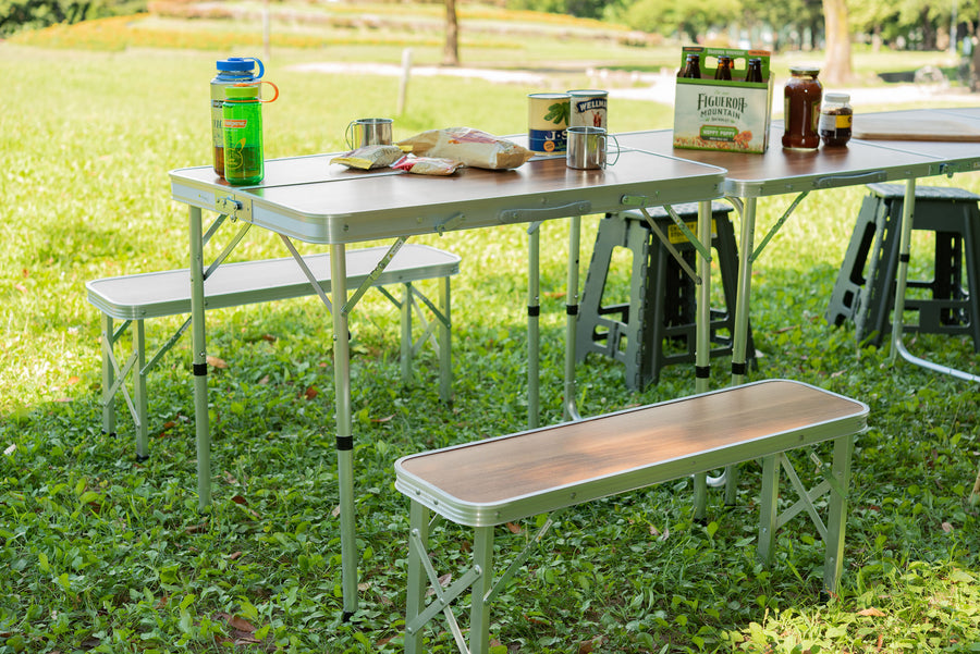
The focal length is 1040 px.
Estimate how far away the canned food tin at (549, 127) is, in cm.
305.3
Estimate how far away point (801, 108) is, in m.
3.346
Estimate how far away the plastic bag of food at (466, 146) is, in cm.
284.4
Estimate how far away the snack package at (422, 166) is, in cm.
275.2
